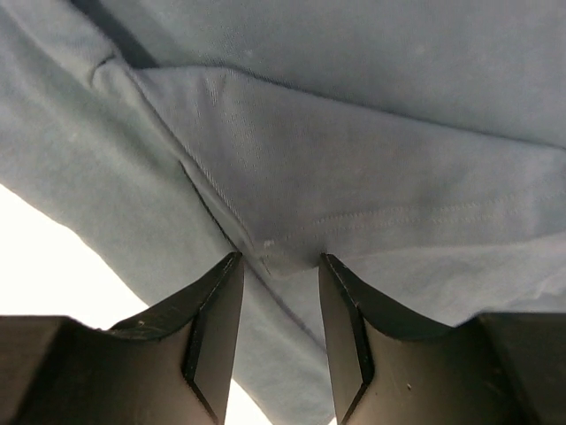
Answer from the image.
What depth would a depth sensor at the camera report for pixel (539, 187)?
~13.9 cm
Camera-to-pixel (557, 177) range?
~13.7 cm
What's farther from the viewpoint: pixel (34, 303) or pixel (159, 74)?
pixel (34, 303)
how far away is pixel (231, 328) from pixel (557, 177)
~13.9 cm
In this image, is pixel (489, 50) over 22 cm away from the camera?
no
